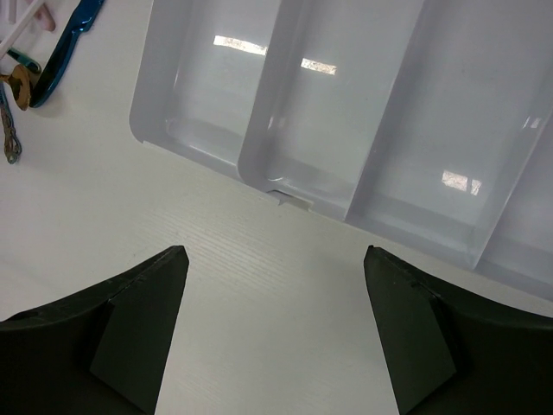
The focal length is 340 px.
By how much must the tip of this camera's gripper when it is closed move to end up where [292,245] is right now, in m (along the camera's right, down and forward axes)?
(0.015, 0.011, 0.122)

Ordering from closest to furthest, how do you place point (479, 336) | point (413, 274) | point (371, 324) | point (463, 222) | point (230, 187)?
1. point (479, 336)
2. point (413, 274)
3. point (463, 222)
4. point (371, 324)
5. point (230, 187)

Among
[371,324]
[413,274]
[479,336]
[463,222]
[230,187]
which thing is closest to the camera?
[479,336]

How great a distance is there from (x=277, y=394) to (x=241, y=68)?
0.908 feet

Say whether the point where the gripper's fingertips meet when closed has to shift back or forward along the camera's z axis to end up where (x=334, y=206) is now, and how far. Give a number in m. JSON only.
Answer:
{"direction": "forward", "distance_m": 0.103}

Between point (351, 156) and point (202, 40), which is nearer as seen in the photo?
point (351, 156)

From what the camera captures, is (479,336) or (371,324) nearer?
(479,336)

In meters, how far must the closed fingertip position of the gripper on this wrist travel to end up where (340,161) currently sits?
0.119

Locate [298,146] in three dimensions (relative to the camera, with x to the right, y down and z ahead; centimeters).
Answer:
(1.9, -4.4, 25.3)

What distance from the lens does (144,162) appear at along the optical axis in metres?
0.308

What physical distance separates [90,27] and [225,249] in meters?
0.235

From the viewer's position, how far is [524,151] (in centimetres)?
20.5

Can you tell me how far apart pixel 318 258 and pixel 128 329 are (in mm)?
188

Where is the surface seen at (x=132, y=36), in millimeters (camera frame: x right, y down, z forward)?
(-121, -146, 290)

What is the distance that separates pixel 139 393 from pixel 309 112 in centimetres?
20.2

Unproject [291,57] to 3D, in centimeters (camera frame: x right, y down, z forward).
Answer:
(1.3, -10.7, 24.5)

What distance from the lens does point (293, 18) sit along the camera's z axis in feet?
0.787

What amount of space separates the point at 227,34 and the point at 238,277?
196 mm

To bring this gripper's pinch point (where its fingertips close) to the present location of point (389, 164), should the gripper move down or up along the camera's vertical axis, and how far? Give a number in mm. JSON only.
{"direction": "up", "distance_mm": 49}

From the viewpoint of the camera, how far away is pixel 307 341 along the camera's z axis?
0.281 metres

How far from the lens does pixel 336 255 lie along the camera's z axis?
0.852 ft

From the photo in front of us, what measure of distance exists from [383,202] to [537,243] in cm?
9.6

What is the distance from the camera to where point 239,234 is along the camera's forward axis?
286 millimetres

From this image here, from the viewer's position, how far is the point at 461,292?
0.089m

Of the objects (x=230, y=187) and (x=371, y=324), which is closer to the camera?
(x=371, y=324)

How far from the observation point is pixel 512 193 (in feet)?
0.689

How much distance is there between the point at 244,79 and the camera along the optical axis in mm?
261
